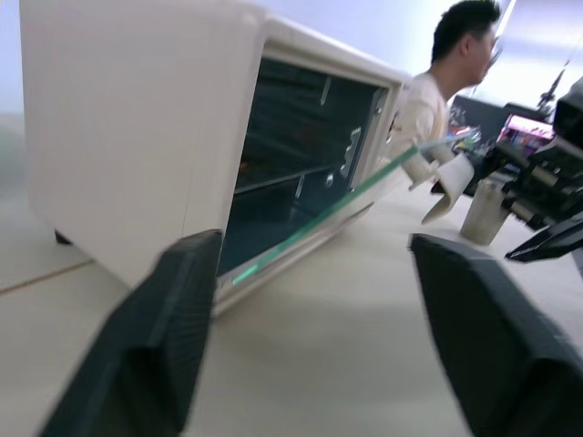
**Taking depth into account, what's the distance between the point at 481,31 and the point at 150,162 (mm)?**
1152 mm

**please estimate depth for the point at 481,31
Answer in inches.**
40.3 in

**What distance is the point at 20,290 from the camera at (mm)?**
257 mm

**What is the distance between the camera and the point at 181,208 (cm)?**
20.2 cm

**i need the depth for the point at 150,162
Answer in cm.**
20.4 cm

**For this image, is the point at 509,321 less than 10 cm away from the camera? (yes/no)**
yes

